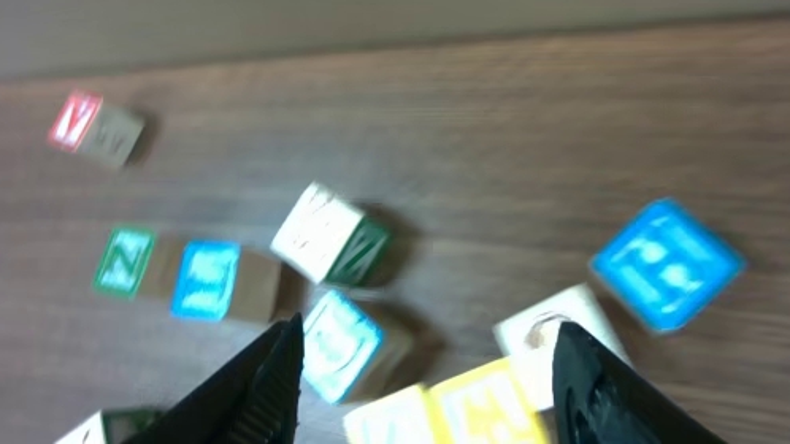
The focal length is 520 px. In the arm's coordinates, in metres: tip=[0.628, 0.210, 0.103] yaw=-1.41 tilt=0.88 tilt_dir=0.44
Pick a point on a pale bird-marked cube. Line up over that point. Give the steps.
Pale bird-marked cube: pixel (95, 129)
Going straight down, the gripper lands at: (506, 359)
Error right in the image ≈ -0.223 m
Error up in the image ≈ 0.118 m
Image right, in the arm's axes = (cos(yaw), sin(yaw)) = (cos(-1.41), sin(-1.41)) = (0.160, -0.987)
Image up, in the arm's axes = (-sin(yaw), cos(yaw)) = (0.987, 0.160)
Move = error right × image right + error up × image up = -0.223 × (0.160, -0.987) + 0.118 × (0.987, 0.160) = (0.081, 0.239) m
Target = tip + move = (0.628, 0.210) + (0.081, 0.239) = (0.709, 0.449) m
Length of the move = √(0.081² + 0.239²) = 0.252 m
Lined up before moving (within 0.02 m)? 0.252 ≥ 0.02, so no
